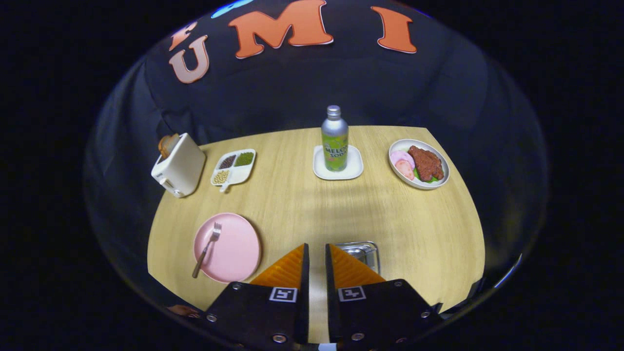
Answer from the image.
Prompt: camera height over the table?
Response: 33.9 centimeters

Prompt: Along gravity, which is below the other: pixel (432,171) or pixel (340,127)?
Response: pixel (432,171)

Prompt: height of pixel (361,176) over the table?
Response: 0.0 centimeters

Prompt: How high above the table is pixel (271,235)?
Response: 0.0 centimeters

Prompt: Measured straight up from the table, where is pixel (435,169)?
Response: 3.8 centimeters

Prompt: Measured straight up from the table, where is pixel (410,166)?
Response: 2.5 centimeters

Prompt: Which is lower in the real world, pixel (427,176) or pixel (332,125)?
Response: pixel (427,176)

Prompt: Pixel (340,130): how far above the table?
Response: 15.3 centimeters

